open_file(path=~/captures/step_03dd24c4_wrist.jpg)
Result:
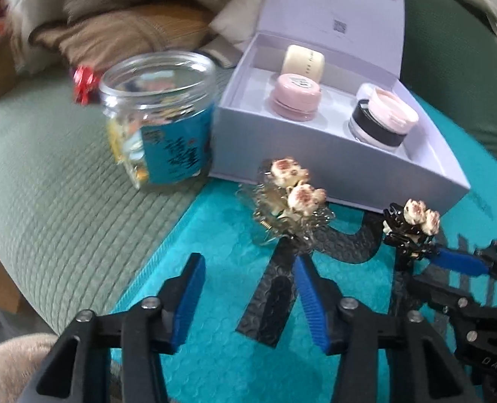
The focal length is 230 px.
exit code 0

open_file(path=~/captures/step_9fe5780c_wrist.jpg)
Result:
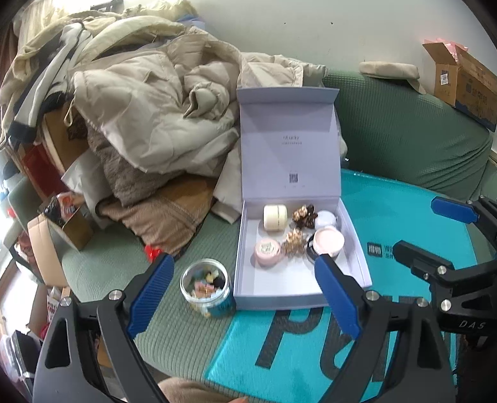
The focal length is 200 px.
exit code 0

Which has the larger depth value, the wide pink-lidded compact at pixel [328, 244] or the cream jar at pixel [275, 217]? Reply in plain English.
The cream jar.
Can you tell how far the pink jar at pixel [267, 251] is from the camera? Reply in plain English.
Roughly 0.338m.
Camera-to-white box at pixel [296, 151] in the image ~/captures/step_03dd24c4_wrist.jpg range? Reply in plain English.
0.135m or so.
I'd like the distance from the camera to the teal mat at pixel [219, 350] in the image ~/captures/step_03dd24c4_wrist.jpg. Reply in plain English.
Maybe 0.101m.
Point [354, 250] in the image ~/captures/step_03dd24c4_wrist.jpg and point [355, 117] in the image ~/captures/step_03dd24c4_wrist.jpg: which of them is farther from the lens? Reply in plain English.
I think point [355, 117] in the image ~/captures/step_03dd24c4_wrist.jpg.
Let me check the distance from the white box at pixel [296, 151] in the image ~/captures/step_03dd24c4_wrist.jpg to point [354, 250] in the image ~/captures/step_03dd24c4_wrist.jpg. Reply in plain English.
My estimate is 0.080m.
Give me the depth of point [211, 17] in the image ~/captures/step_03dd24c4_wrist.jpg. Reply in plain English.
That's 0.284m.
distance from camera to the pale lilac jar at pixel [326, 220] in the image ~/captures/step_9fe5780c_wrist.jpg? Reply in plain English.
It's 0.379m away.
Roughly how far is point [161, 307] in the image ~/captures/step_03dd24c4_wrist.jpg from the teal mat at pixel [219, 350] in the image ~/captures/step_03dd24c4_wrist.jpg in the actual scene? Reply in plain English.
approx 0.054m
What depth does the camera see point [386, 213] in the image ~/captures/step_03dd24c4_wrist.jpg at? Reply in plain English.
Roughly 0.149m.
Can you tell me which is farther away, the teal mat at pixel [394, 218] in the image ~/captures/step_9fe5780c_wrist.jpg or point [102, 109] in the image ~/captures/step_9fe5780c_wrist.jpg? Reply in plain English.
I think the teal mat at pixel [394, 218] in the image ~/captures/step_9fe5780c_wrist.jpg.
